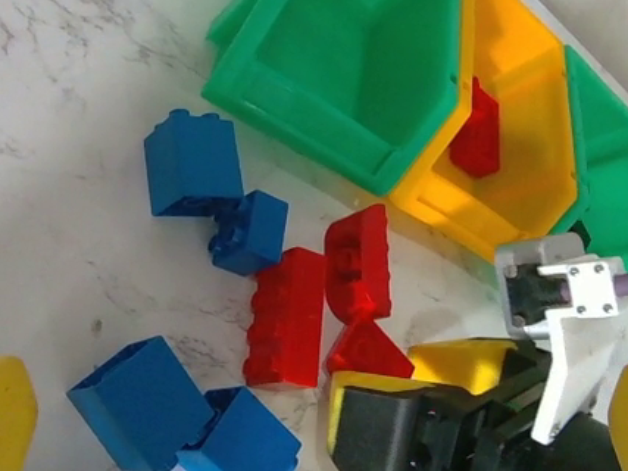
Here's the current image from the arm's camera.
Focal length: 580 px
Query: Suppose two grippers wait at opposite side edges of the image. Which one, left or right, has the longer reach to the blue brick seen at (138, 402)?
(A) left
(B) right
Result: (B)
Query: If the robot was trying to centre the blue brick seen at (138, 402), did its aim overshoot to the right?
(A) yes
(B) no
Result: (A)
